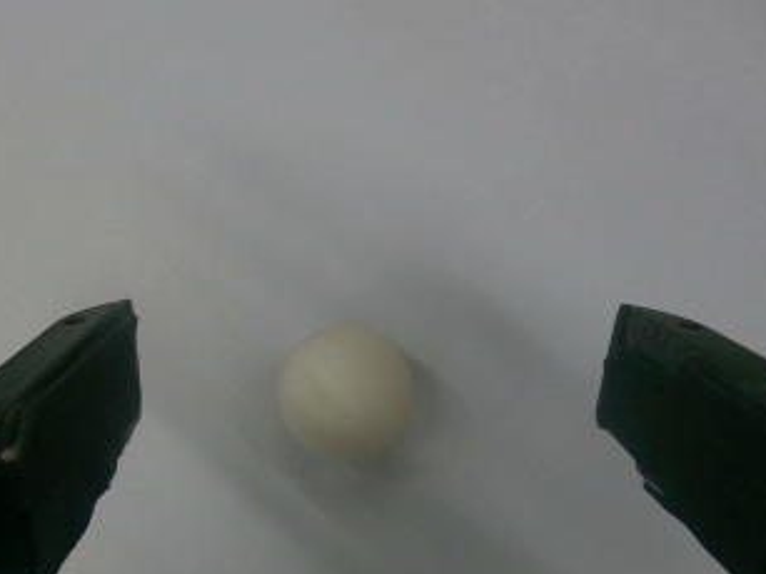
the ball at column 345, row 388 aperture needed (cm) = 4
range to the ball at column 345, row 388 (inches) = 6
